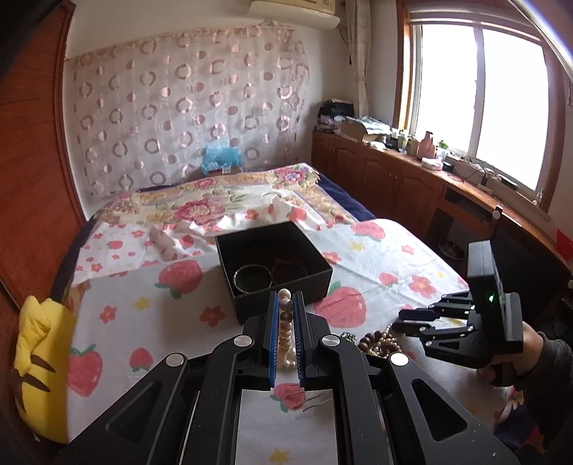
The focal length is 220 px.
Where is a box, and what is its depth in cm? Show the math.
Position in the image: (274, 267)
Edges: (226, 280), (321, 253)
Span in pixels = sqrt((321 - 226)^2 + (280 - 253)^2) = 99 px
Real span ≈ 14.4 cm
Depth = focal length * real span / span in pixels = 220 * 14.4 / 99 = 32.0 cm
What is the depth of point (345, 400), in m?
0.05
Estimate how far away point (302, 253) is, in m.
0.34
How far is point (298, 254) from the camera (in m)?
0.35
